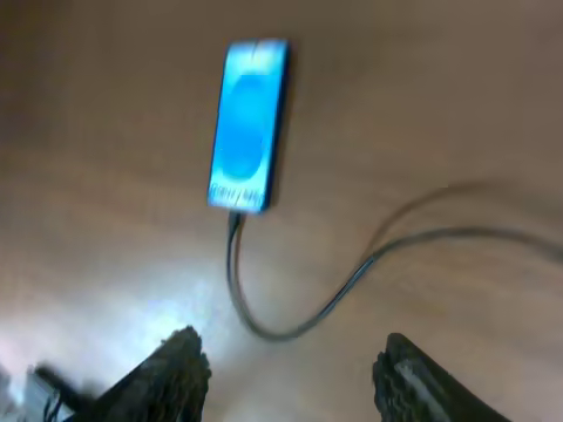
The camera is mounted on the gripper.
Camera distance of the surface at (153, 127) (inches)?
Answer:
Depth: 18.1 in.
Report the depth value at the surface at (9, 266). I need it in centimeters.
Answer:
Maybe 65.0 cm.
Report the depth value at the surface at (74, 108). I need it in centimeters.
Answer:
I'd say 55.2 cm.
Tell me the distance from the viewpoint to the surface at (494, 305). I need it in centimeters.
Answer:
Roughly 26.0 cm from the viewpoint.
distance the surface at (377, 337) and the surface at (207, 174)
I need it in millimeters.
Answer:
Somewhere around 235 mm.
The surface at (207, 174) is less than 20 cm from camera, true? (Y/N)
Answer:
N
